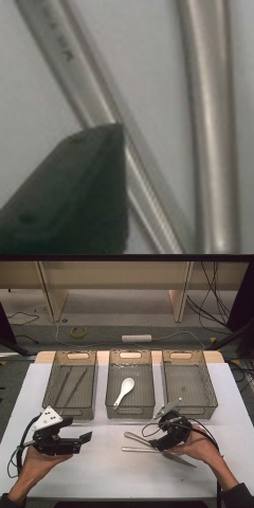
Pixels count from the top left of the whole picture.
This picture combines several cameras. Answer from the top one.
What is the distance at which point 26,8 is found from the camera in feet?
0.555

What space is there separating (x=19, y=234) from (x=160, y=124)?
88mm

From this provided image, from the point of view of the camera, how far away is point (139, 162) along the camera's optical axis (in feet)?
0.495

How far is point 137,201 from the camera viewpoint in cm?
14.9

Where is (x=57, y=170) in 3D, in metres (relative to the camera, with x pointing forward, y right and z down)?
(0.085, -0.010, 0.006)

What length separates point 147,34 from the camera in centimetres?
16.1

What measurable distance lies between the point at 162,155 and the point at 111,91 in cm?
2.3

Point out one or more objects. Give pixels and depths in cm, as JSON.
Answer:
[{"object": "thin knife handle", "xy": [65, 47], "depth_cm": 16.3}, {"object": "broad handle", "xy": [206, 73], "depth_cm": 15.2}]

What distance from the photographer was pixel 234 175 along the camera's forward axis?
0.143 metres

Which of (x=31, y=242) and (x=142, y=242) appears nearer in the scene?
(x=31, y=242)

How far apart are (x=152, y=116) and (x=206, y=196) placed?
27mm

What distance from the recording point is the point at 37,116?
162mm

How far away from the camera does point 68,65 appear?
0.531 feet

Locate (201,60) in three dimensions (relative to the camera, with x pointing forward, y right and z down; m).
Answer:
(0.153, 0.021, -0.018)

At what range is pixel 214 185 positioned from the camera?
0.467ft

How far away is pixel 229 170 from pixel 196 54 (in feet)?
0.112
